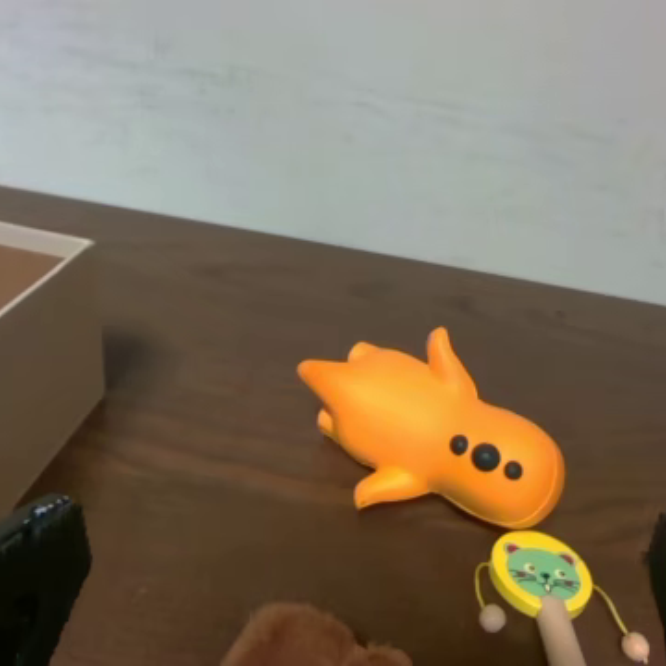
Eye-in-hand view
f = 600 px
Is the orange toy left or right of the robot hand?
Right, I think.
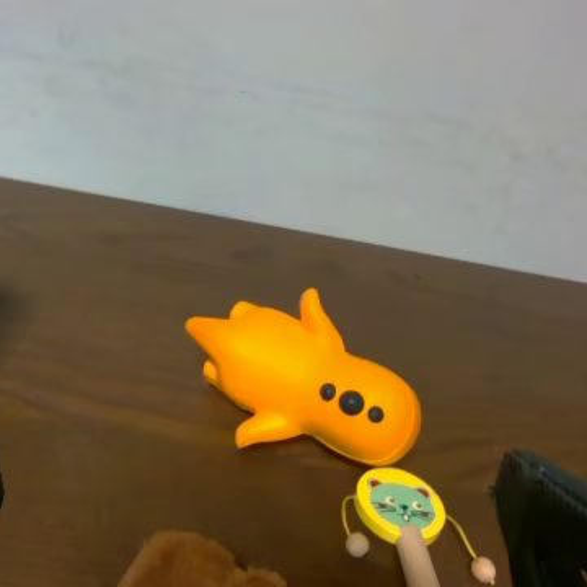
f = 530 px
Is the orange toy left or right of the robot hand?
Right, I think.
